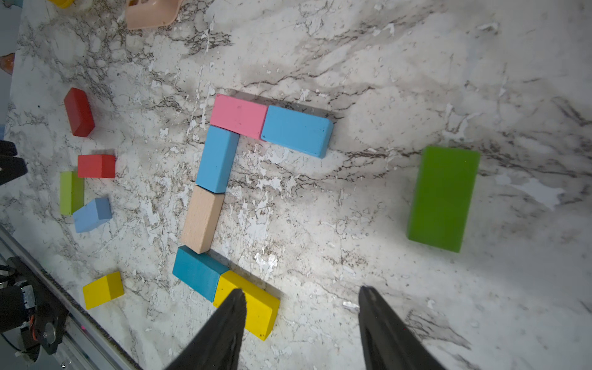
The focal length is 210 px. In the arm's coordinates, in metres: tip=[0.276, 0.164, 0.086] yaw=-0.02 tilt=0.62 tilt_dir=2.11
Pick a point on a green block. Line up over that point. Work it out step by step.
Green block: at (449, 166)
Spot straight below the gripper: (333, 254)
Error right in the image ~ 0.077 m
Error up in the image ~ 0.064 m
Image right, in the arm's axes = (cos(yaw), sin(yaw)) = (cos(-0.02), sin(-0.02)) = (1.000, -0.020)
Image up, in the arm's axes = (-sin(yaw), cos(yaw)) = (0.020, 1.000)
Move = error right * image right + error up * image up = 0.077 * (1.000, -0.020) + 0.064 * (0.020, 1.000) = (0.078, 0.062) m
Goal = tip + move = (0.276, 0.164) + (0.078, 0.062) = (0.354, 0.226) m
Distance to move = sqrt(0.078**2 + 0.062**2) = 0.100 m
Lined up already (within 0.02 m)? 0.100 >= 0.02, so no
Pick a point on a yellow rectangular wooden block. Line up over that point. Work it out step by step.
Yellow rectangular wooden block: at (103, 289)
Spot straight below the gripper: (333, 254)
Error right in the image ~ -0.296 m
Error up in the image ~ -0.071 m
Image right, in the arm's axes = (cos(yaw), sin(yaw)) = (cos(-0.02), sin(-0.02)) = (1.000, -0.020)
Image up, in the arm's axes = (-sin(yaw), cos(yaw)) = (0.020, 1.000)
Move = error right * image right + error up * image up = -0.296 * (1.000, -0.020) + (-0.071) * (0.020, 1.000) = (-0.297, -0.065) m
Goal = tip + move = (0.276, 0.164) + (-0.297, -0.065) = (-0.021, 0.099) m
Distance to move = sqrt((-0.297)**2 + (-0.065)**2) = 0.304 m
Lined up already (within 0.02 m)? 0.304 >= 0.02, so no
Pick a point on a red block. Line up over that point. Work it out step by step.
Red block: at (79, 112)
Spot straight below the gripper: (333, 254)
Error right in the image ~ -0.360 m
Error up in the image ~ 0.152 m
Image right, in the arm's axes = (cos(yaw), sin(yaw)) = (cos(-0.02), sin(-0.02)) = (1.000, -0.020)
Image up, in the arm's axes = (-sin(yaw), cos(yaw)) = (0.020, 1.000)
Move = error right * image right + error up * image up = -0.360 * (1.000, -0.020) + 0.152 * (0.020, 1.000) = (-0.357, 0.159) m
Goal = tip + move = (0.276, 0.164) + (-0.357, 0.159) = (-0.081, 0.323) m
Distance to move = sqrt((-0.357)**2 + 0.159**2) = 0.391 m
Lined up already (within 0.02 m)? 0.391 >= 0.02, so no
